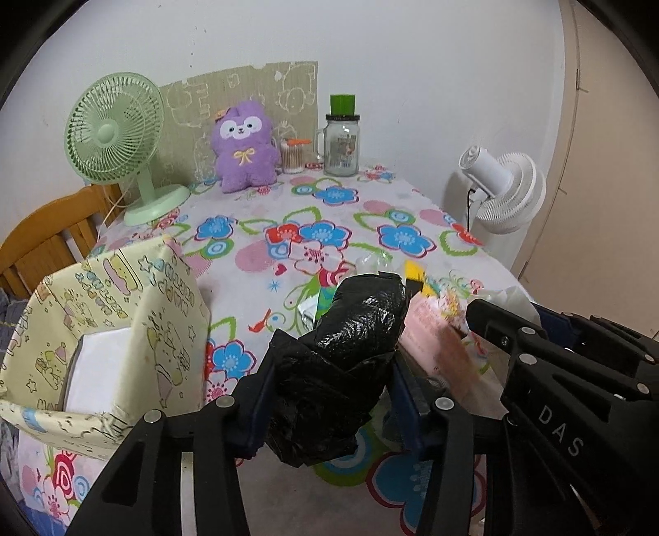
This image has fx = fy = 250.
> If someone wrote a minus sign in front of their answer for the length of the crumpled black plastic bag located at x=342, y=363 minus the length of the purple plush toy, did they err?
no
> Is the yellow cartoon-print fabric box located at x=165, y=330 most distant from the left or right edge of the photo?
right
